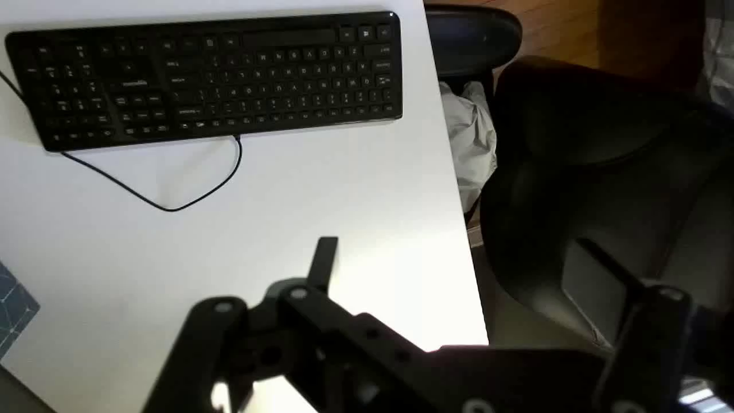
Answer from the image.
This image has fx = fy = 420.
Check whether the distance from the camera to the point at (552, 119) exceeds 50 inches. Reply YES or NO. NO
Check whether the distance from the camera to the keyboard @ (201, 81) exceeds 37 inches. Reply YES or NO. NO
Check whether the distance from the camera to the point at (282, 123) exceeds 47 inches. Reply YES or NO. NO
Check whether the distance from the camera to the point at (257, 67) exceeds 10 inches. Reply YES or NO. YES
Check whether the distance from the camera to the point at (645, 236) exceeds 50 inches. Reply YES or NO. NO
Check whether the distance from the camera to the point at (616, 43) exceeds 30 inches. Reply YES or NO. YES
